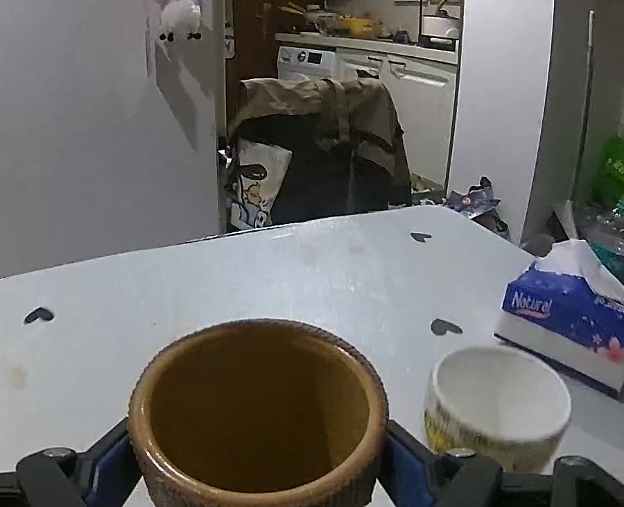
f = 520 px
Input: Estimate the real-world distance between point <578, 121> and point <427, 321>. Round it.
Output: 5 feet.
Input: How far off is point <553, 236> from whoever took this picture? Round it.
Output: 6 feet.
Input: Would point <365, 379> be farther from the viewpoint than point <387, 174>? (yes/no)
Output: No.
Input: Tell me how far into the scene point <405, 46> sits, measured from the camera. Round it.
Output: 7 feet.
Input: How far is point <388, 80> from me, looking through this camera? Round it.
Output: 7 feet.
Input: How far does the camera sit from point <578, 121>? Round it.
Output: 5 feet.
